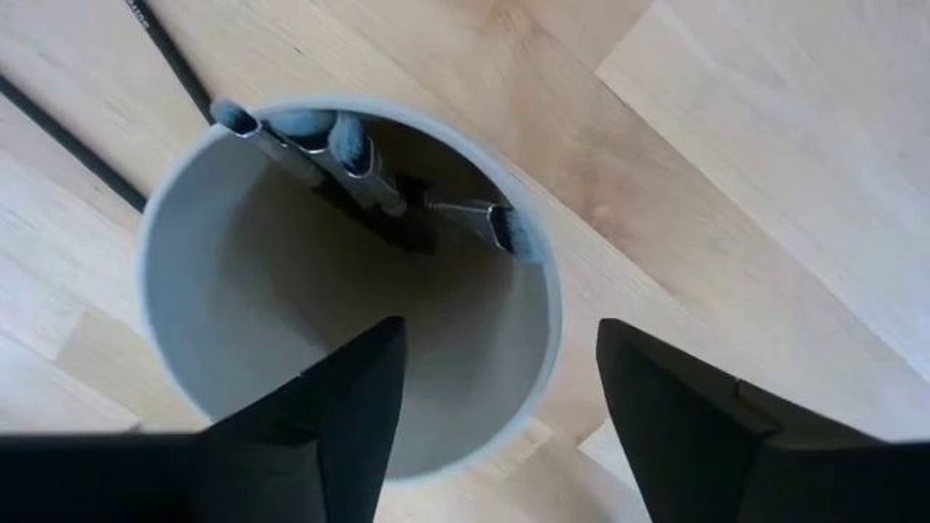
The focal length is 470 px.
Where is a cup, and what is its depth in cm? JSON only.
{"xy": [269, 278], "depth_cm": 13.0}
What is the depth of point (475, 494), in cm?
26.6
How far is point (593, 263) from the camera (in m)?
0.217
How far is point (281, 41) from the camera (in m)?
0.192
